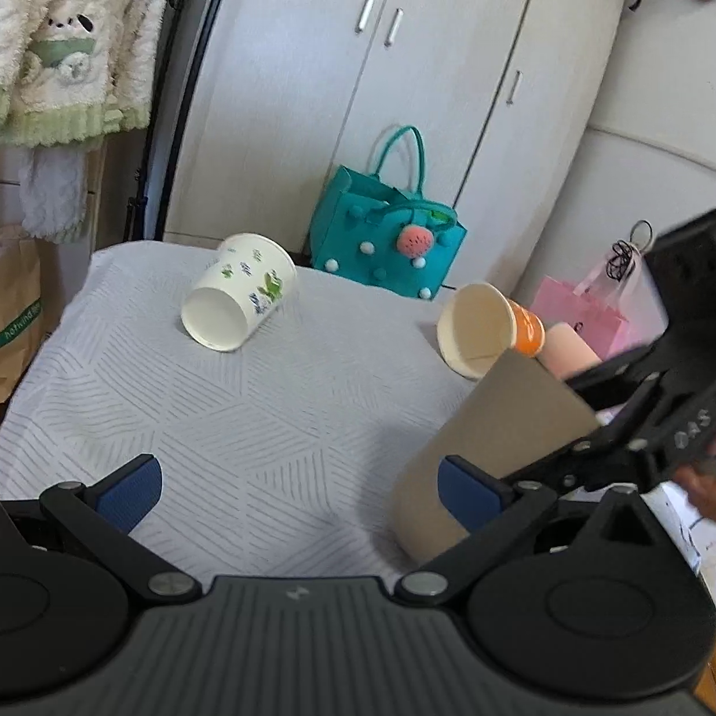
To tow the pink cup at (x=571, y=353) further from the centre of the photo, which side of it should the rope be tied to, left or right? Right
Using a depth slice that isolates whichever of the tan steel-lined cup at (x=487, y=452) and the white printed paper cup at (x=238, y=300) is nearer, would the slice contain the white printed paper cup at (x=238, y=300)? No
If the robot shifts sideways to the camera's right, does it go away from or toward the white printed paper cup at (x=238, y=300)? Away from
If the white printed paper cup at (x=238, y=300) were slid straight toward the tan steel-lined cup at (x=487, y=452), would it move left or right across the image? Right
